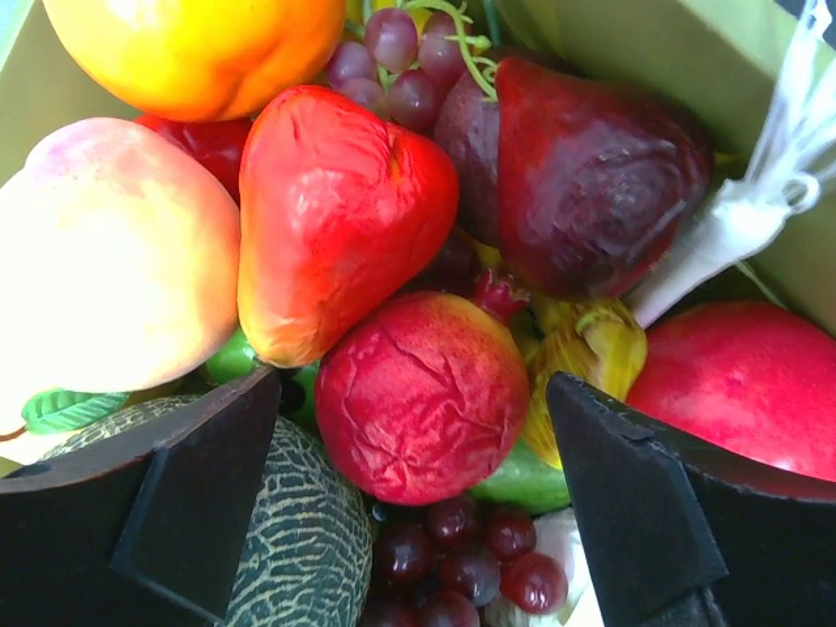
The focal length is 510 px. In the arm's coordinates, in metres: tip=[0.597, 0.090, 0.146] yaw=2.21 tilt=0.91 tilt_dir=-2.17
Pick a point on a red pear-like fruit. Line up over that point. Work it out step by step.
Red pear-like fruit: at (333, 216)
Where the gripper would land: (413, 384)
Gap right in the image ≈ -0.006 m
Gap up in the image ≈ 0.043 m
Image right, in the arm's axes = (cos(yaw), sin(yaw)) = (cos(2.21), sin(2.21)) = (-0.597, 0.803)
Image up, in the arm's axes = (-sin(yaw), cos(yaw)) = (-0.803, -0.597)
Move = gap right × image right + gap up × image up = -0.006 × (-0.597, 0.803) + 0.043 × (-0.803, -0.597) = (-0.031, -0.030) m
Target = tip + move = (0.597, 0.090) + (-0.031, -0.030) = (0.566, 0.060) m
Distance to move = √((-0.031)² + (-0.030)²) = 0.043 m
Lined up to begin with (within 0.02 m)? 0.043 ≥ 0.02, so no
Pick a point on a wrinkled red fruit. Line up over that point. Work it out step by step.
Wrinkled red fruit: at (419, 396)
Where the gripper would land: (413, 384)
Gap right in the image ≈ 0.009 m
Gap up in the image ≈ 0.000 m
Image right, in the arm's axes = (cos(yaw), sin(yaw)) = (cos(2.21), sin(2.21)) = (-0.597, 0.803)
Image up, in the arm's axes = (-sin(yaw), cos(yaw)) = (-0.803, -0.597)
Move = gap right × image right + gap up × image up = 0.009 × (-0.597, 0.803) + 0.000 × (-0.803, -0.597) = (-0.005, 0.007) m
Target = tip + move = (0.597, 0.090) + (-0.005, 0.007) = (0.592, 0.097) m
Distance to move = √((-0.005)² + 0.007²) = 0.009 m
Lined up to begin with (within 0.02 m)? 0.009 < 0.02, so yes
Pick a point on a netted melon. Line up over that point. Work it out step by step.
Netted melon: at (294, 536)
Where the gripper would land: (413, 384)
Gap right in the image ≈ -0.024 m
Gap up in the image ≈ -0.041 m
Image right, in the arm's axes = (cos(yaw), sin(yaw)) = (cos(2.21), sin(2.21)) = (-0.597, 0.803)
Image up, in the arm's axes = (-sin(yaw), cos(yaw)) = (-0.803, -0.597)
Move = gap right × image right + gap up × image up = -0.024 × (-0.597, 0.803) + (-0.041) × (-0.803, -0.597) = (0.047, 0.005) m
Target = tip + move = (0.597, 0.090) + (0.047, 0.005) = (0.644, 0.095) m
Distance to move = √(0.047² + 0.005²) = 0.047 m
Lined up to begin with (within 0.02 m)? 0.047 ≥ 0.02, so no
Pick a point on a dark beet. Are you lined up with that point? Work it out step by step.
Dark beet: at (594, 190)
Where the gripper would land: (413, 384)
Gap right in the image ≈ 0.051 m
Gap up in the image ≈ 0.050 m
Image right, in the arm's axes = (cos(yaw), sin(yaw)) = (cos(2.21), sin(2.21)) = (-0.597, 0.803)
Image up, in the arm's axes = (-sin(yaw), cos(yaw)) = (-0.803, -0.597)
Move = gap right × image right + gap up × image up = 0.051 × (-0.597, 0.803) + 0.050 × (-0.803, -0.597) = (-0.071, 0.011) m
Target = tip + move = (0.597, 0.090) + (-0.071, 0.011) = (0.526, 0.101) m
Distance to move = √((-0.071)² + 0.011²) = 0.072 m
Lined up (within 0.02 m)? 0.072 ≥ 0.02, so no
